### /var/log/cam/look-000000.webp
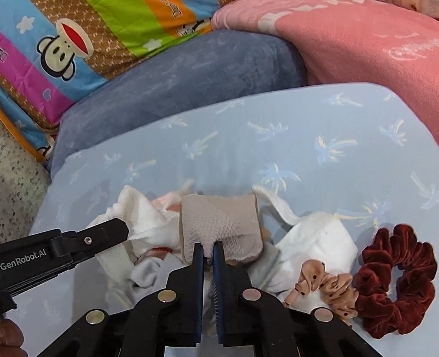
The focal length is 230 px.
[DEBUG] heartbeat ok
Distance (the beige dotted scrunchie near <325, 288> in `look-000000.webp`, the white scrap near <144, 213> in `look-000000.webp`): 14 cm.
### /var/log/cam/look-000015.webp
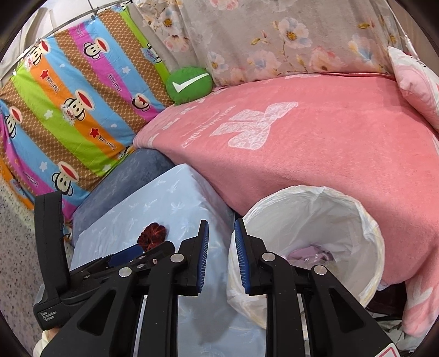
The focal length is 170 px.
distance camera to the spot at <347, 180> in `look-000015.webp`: 22 cm.
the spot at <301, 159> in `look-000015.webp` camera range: 30 cm.
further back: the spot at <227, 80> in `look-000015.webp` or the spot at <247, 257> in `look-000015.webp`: The spot at <227, 80> in `look-000015.webp`.
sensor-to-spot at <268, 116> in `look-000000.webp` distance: 29 cm.
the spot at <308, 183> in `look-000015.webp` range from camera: 28 cm.
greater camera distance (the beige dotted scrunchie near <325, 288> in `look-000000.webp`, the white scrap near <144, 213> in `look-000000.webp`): The white scrap.
